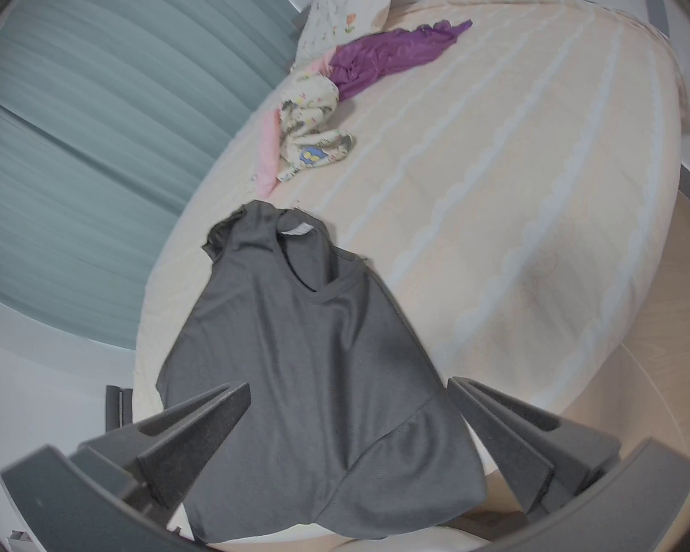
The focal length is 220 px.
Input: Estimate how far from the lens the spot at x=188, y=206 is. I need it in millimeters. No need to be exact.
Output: Estimated at 1004 mm.
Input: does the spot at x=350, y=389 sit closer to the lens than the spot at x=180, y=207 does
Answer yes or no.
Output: yes
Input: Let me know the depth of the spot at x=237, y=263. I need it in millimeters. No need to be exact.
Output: Roughly 358 mm.
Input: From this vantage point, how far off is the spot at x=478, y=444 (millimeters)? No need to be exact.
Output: 112 mm.
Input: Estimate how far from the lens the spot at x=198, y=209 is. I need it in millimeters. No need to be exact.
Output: The spot at x=198, y=209 sits about 775 mm away.
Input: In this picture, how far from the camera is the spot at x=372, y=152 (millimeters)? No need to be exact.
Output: That's 266 mm.
